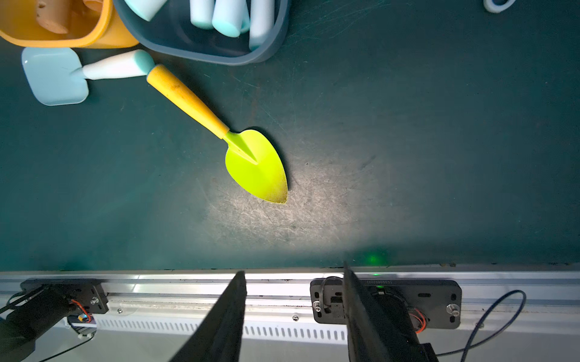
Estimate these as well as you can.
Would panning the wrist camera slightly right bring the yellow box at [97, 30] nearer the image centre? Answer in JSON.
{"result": "no"}

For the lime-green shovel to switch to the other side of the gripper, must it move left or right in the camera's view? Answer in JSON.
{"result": "right"}

